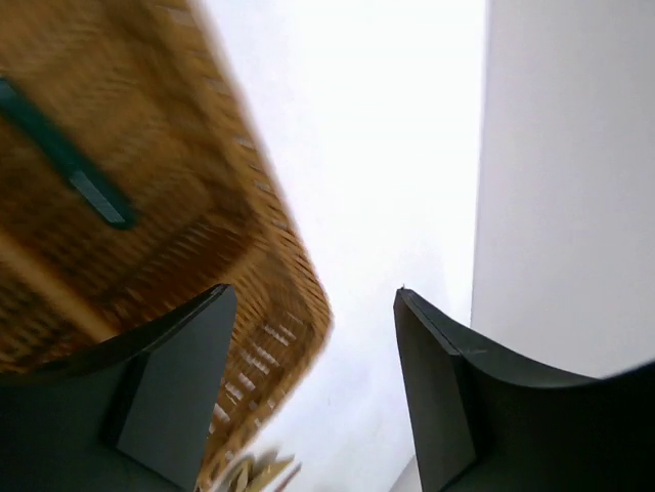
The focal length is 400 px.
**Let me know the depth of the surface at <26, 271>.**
13.9 cm

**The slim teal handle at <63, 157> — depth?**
17.9 cm

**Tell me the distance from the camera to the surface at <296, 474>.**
48.4 cm

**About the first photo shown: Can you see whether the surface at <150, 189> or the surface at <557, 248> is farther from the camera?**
the surface at <557, 248>

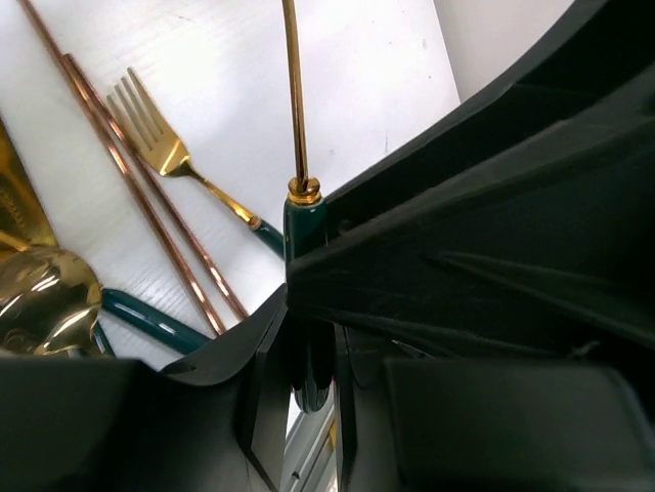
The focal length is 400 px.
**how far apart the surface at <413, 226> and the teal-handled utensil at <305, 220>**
2.8 cm

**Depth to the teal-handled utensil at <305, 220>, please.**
9.4 cm

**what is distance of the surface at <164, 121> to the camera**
20.3 cm

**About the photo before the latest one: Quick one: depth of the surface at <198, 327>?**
11.3 cm

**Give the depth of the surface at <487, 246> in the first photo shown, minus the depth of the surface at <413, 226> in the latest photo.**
56.5 cm

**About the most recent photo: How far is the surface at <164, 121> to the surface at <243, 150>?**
5.5 cm

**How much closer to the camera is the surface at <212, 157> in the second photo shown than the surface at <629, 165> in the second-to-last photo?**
18.4 cm

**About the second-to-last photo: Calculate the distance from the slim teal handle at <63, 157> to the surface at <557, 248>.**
56.9 cm

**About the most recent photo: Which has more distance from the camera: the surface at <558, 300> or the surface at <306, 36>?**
the surface at <306, 36>

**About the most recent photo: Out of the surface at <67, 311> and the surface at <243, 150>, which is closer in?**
the surface at <67, 311>

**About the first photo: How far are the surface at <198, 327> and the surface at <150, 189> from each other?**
13.0 cm

